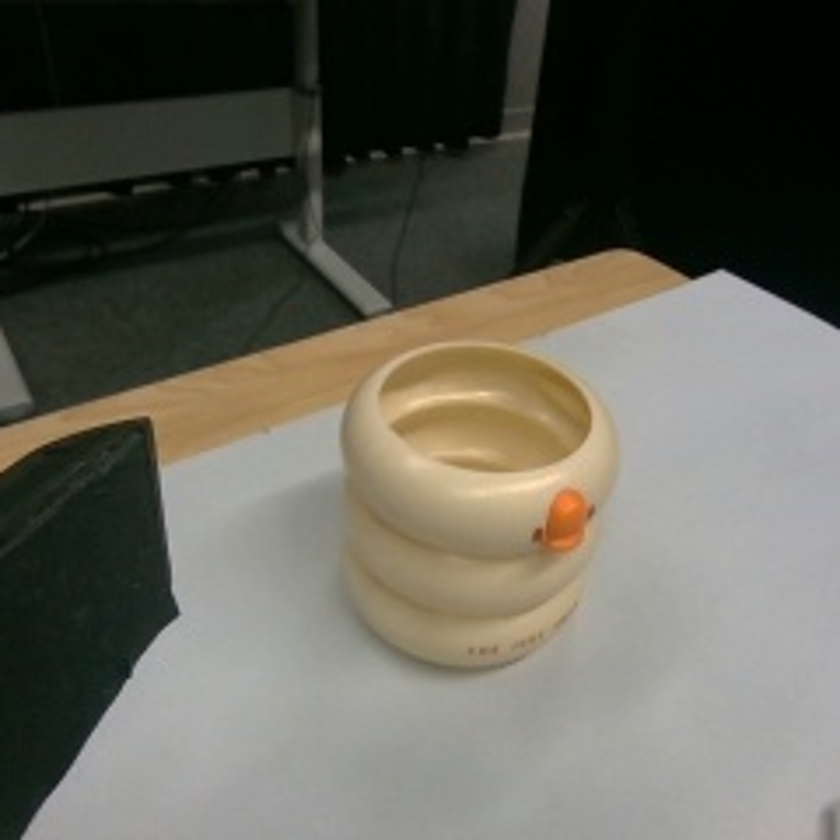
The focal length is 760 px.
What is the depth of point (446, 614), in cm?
28.0
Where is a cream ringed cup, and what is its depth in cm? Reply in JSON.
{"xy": [481, 502], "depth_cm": 24.8}
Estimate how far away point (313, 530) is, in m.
0.35
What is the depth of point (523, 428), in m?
0.32
